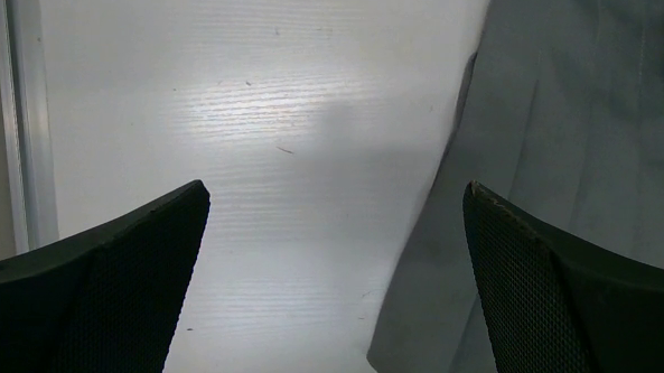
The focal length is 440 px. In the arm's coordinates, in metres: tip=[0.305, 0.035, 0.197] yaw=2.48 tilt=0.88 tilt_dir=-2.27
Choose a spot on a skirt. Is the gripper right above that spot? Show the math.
Skirt: pixel (580, 127)
Spot straight below the gripper: (332, 158)
Gap right in the picture ≈ 0.187 m
Gap up in the picture ≈ 0.025 m
Picture right, in the arm's axes = (cos(yaw), sin(yaw)) = (cos(2.48), sin(2.48)) = (-0.789, 0.614)
Picture up, in the arm's axes = (-sin(yaw), cos(yaw)) = (-0.614, -0.789)
Move = gap right × picture right + gap up × picture up = 0.187 × (-0.789, 0.614) + 0.025 × (-0.614, -0.789) = (-0.163, 0.095) m
Target = tip + move = (0.305, 0.035) + (-0.163, 0.095) = (0.142, 0.130) m
Length of the move = √((-0.163)² + 0.095²) = 0.189 m
Lined up (within 0.02 m)? 0.189 ≥ 0.02, so no
